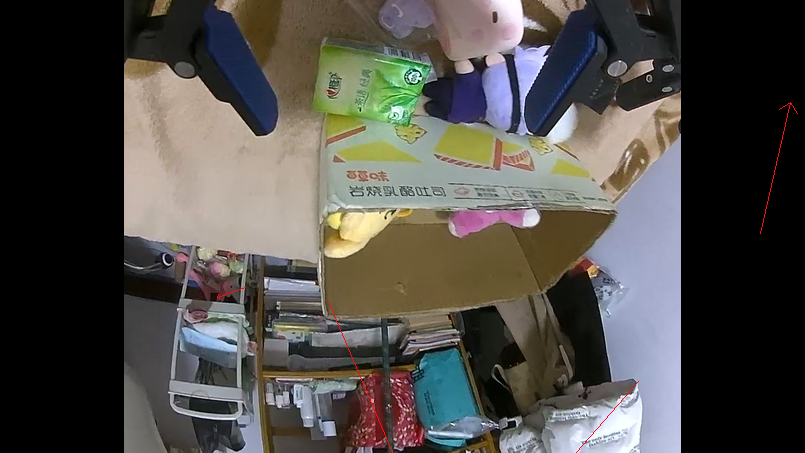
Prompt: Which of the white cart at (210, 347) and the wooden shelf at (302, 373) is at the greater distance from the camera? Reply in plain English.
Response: The wooden shelf.

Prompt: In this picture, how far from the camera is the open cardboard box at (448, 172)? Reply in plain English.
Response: Roughly 19.1 cm.

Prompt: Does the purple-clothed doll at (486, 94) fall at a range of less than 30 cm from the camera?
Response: yes

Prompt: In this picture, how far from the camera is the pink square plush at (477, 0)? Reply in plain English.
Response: I'd estimate 13.4 cm.

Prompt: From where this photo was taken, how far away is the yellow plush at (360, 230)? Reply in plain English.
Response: 21.9 cm, roughly.

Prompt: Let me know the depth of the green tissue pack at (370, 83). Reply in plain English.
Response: Approximately 18.4 cm.

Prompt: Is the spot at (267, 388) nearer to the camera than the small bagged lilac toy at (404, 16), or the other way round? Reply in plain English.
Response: the small bagged lilac toy at (404, 16)

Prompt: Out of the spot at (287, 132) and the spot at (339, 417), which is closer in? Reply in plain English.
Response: The spot at (287, 132), by the look of it.

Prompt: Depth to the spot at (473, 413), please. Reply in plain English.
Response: Its depth is about 76.7 cm.

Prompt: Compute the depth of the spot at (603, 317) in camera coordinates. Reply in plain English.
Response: About 100.0 cm from the camera.

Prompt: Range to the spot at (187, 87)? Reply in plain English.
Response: Its depth is about 17.4 cm.

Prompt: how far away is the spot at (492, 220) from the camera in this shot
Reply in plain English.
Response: That's 29.2 cm.

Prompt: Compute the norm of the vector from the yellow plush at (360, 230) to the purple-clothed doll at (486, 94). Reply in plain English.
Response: Best guess: 13.6 cm.

